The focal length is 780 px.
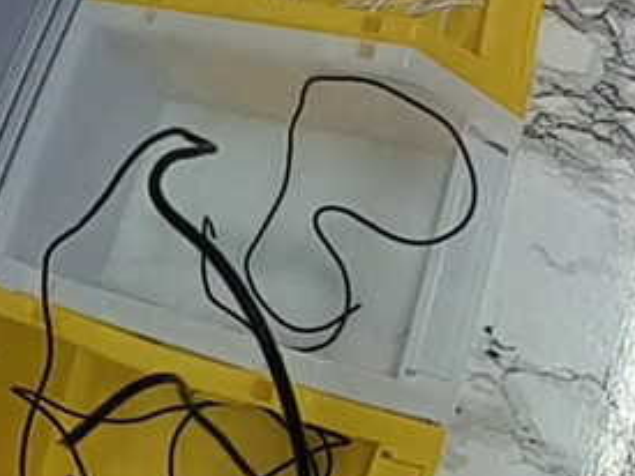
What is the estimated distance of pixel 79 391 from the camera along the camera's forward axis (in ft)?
1.111

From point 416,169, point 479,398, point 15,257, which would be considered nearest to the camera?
point 15,257

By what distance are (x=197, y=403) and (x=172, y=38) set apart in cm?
15.0

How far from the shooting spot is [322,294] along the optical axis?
327 millimetres

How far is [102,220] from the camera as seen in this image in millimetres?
338

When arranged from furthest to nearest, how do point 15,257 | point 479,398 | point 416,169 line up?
point 416,169
point 479,398
point 15,257

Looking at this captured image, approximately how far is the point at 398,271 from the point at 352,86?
82 millimetres

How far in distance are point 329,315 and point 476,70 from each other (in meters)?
0.117

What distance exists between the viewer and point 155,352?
10.07 inches

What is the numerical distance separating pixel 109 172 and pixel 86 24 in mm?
69

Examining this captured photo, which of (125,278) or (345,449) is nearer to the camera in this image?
(345,449)

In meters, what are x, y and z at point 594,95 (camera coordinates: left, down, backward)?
(-0.123, -0.060, -0.325)

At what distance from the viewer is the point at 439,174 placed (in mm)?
328

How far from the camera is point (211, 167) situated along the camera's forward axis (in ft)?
1.156

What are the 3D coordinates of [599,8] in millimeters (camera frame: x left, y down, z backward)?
(-131, -103, -333)

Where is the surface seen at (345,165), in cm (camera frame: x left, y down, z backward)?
(-1.2, -3.2, -33.8)

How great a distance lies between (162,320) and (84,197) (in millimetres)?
87

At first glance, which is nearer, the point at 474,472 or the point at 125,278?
the point at 474,472

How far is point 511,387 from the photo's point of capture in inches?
12.01

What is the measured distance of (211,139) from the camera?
0.355 meters

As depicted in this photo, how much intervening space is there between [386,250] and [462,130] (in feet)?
0.224

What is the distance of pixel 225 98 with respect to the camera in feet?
1.109
